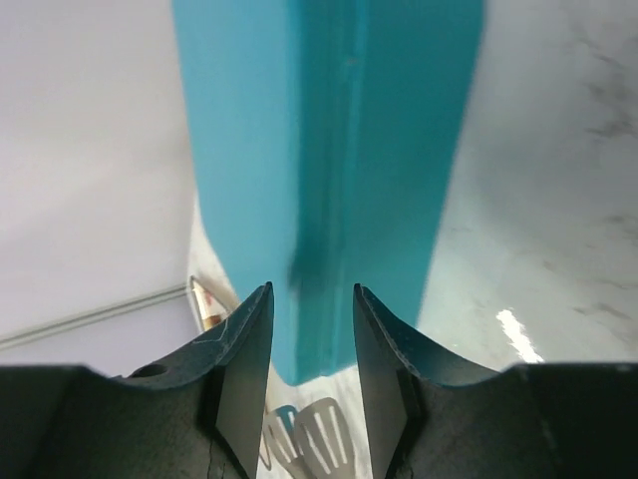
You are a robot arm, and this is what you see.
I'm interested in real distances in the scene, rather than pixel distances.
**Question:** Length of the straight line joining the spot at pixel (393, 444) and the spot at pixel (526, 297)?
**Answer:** 9.9 centimeters.

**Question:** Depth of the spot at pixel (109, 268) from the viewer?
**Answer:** 81.6 centimeters.

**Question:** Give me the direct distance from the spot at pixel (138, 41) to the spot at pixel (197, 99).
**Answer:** 20.9 centimeters.

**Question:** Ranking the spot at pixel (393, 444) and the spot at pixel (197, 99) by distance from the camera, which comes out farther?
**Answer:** The spot at pixel (197, 99).

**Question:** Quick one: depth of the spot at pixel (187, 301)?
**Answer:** 113.8 centimeters.

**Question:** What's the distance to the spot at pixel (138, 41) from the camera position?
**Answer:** 37.6 centimeters.

